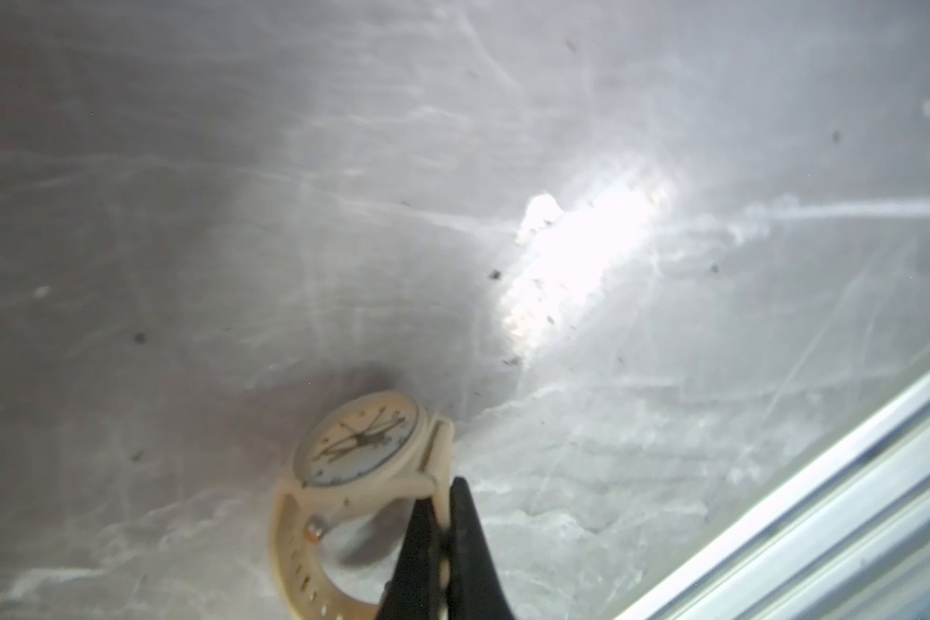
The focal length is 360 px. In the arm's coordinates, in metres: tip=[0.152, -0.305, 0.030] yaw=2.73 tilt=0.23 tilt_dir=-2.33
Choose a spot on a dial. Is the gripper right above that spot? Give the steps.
Dial: pixel (358, 443)
Where the gripper would land: (442, 454)
Error right in the picture ≈ -0.022 m
Error up in the picture ≈ 0.015 m
Picture right, in the arm's axes = (cos(yaw), sin(yaw)) = (cos(2.73), sin(2.73)) = (-0.916, 0.400)
Picture up, in the arm's axes = (-sin(yaw), cos(yaw)) = (-0.400, -0.916)
Move = error right · picture right + error up · picture up = -0.022 · (-0.916, 0.400) + 0.015 · (-0.400, -0.916) = (0.014, -0.023) m
Target = tip + move = (0.152, -0.305) + (0.014, -0.023) = (0.166, -0.328) m
Length of the move = √(0.014² + (-0.023)²) = 0.027 m
Lined up (within 0.02 m)? 0.027 ≥ 0.02, so no
